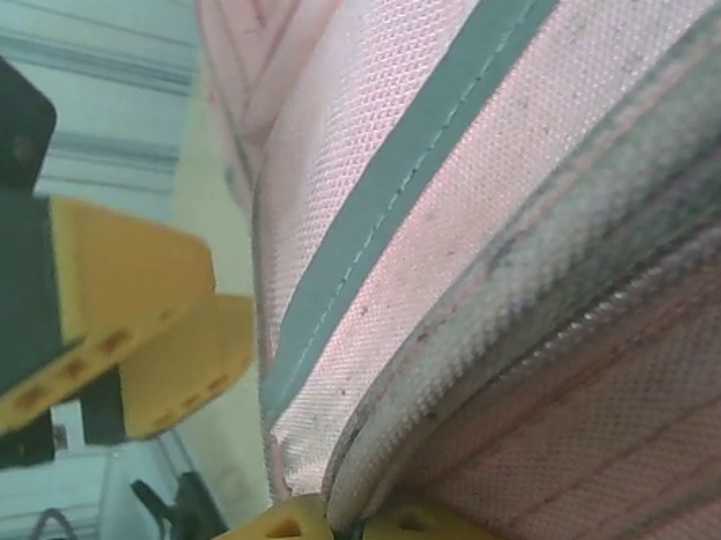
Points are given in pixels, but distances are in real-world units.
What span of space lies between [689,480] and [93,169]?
0.575m

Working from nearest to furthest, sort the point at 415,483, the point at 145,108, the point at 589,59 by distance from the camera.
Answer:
the point at 589,59
the point at 415,483
the point at 145,108

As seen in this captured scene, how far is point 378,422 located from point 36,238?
108 millimetres

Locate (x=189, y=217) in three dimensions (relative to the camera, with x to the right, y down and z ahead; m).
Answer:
(-0.140, -0.043, 0.525)

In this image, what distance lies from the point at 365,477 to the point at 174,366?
0.530ft

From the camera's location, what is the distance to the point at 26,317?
0.138m

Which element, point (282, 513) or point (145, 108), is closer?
point (282, 513)

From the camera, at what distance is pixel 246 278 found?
43.1cm

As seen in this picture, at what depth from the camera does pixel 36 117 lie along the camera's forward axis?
223 millimetres

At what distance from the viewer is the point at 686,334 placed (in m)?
0.057

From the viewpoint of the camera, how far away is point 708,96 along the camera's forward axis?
0.048 meters

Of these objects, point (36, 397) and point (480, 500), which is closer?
point (480, 500)

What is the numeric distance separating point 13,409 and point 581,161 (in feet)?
0.453

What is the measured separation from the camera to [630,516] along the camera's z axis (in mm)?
66

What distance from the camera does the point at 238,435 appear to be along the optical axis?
0.431 metres

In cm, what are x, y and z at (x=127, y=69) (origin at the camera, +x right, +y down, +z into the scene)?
(-19.6, -16.9, 54.0)

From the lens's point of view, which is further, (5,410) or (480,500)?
(5,410)

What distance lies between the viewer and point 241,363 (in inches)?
8.63

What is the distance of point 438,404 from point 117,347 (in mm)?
109

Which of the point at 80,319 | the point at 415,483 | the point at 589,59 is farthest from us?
the point at 80,319

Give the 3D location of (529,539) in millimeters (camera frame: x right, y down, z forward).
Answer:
(20, 31, 74)

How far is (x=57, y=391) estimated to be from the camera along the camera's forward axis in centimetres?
14.9
